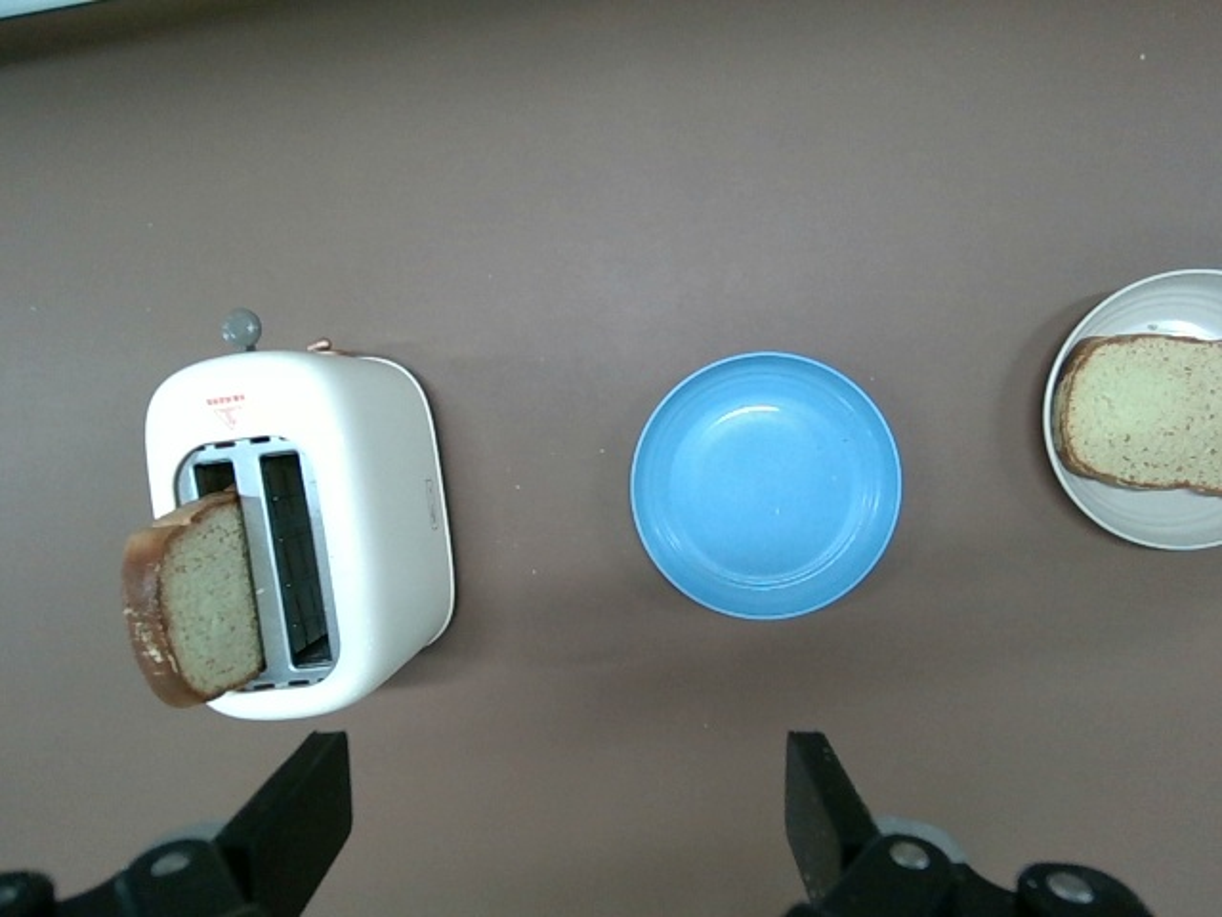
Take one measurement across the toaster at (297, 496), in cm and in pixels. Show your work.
Real span ~ 21.3 cm
Opposite edges: (277, 351), (328, 710)
Apparent span = sqrt((328 - 277)**2 + (710 - 351)**2) = 363 px
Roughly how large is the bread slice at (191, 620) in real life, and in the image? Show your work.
Real span ~ 10.1 cm
Opposite edges: (175, 511), (204, 700)
Apparent span = sqrt((204 - 175)**2 + (700 - 511)**2) = 191 px
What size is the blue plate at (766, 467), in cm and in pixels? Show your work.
Real span ~ 19.5 cm
Opposite edges: (632, 486), (900, 486)
Apparent span = 900 - 632 = 268 px
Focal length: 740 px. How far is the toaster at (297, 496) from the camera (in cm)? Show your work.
Distance = focal length * real span / apparent span = 740 * 21.3 / 363 = 43.4 cm
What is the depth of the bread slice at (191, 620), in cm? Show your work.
Distance = focal length * real span / apparent span = 740 * 10.1 / 191 = 39.1 cm
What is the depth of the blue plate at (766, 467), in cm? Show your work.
Distance = focal length * real span / apparent span = 740 * 19.5 / 268 = 53.8 cm
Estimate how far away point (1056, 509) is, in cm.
55.3
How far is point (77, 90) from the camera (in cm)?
57.9
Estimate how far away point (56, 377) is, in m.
0.60
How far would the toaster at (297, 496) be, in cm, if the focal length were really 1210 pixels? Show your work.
Distance = focal length * real span / apparent span = 1210 * 21.3 / 363 = 71.0 cm
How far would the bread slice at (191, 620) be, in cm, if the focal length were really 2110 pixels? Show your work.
Distance = focal length * real span / apparent span = 2110 * 10.1 / 191 = 111.6 cm
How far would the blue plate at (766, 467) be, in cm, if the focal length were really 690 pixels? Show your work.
Distance = focal length * real span / apparent span = 690 * 19.5 / 268 = 50.2 cm
